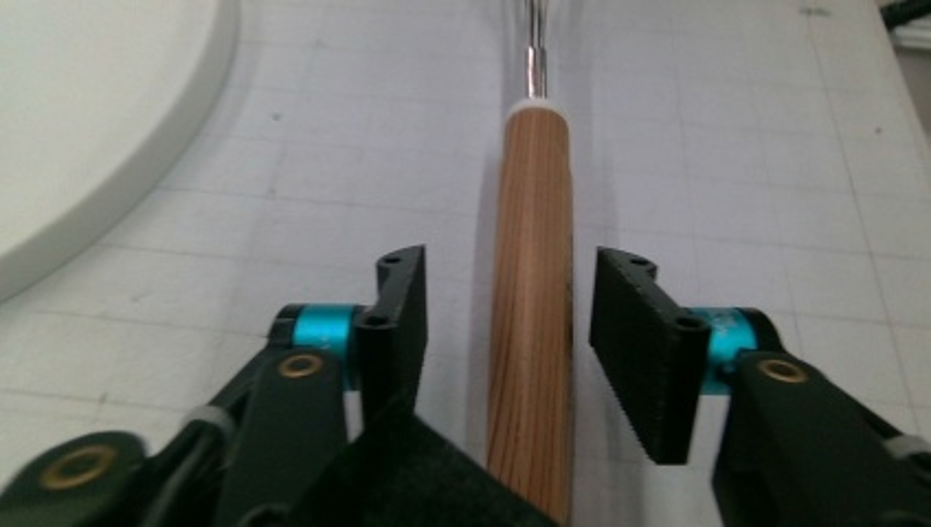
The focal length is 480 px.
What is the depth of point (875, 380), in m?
0.115
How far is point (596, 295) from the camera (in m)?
0.095
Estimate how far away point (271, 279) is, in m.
0.125
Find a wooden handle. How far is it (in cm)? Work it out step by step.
Pixel: (532, 310)
Edge pixels: (492, 316), (571, 316)
Size in the image = 571 - 492 = 79 px
Physical size: about 1.7 cm
Distance from the camera = focal length * physical size / size in the image = 480 * 1.7 / 79 = 10.3 cm
